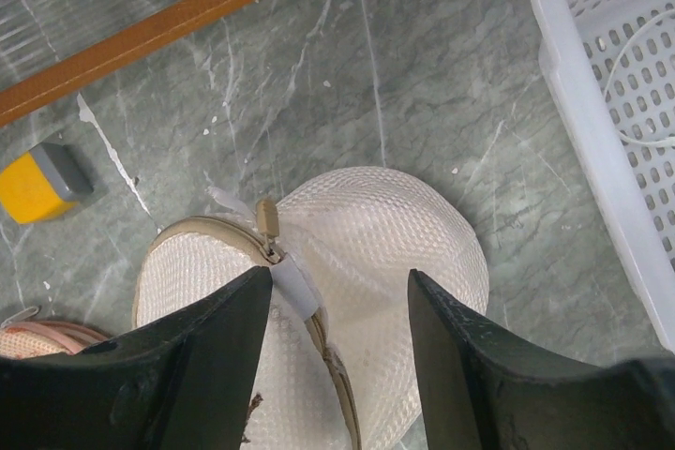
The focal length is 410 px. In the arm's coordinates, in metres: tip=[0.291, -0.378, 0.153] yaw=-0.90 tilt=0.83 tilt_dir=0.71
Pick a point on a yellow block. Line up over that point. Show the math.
Yellow block: pixel (32, 202)
Spot straight below the gripper: (355, 240)
Gap right in the picture ≈ -0.226 m
Gap up in the picture ≈ 0.025 m
Picture right, in the arm's axes = (cos(yaw), sin(yaw)) = (cos(-0.90), sin(-0.90)) = (0.622, -0.783)
Picture up, in the arm's axes = (-sin(yaw), cos(yaw)) = (0.783, 0.622)
Move = gap right × picture right + gap up × picture up = -0.226 × (0.622, -0.783) + 0.025 × (0.783, 0.622) = (-0.121, 0.193) m
Goal = tip + move = (0.291, -0.378) + (-0.121, 0.193) = (0.170, -0.185) m
Length of the move = √((-0.121)² + 0.193²) = 0.228 m
Already lined up (within 0.02 m)? 0.228 ≥ 0.02, so no
